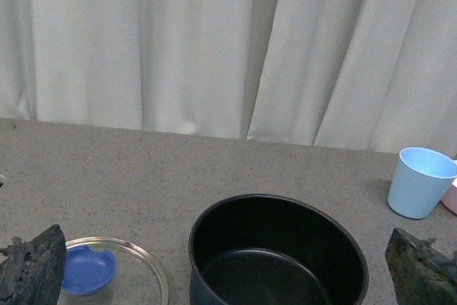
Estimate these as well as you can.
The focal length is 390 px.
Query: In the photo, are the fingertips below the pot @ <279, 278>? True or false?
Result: False.
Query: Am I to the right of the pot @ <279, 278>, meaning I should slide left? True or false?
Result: false
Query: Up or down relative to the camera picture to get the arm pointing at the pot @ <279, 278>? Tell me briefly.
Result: Looks like down.
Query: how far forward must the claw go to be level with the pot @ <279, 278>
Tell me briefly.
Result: 23.5 centimetres in the pointing direction.
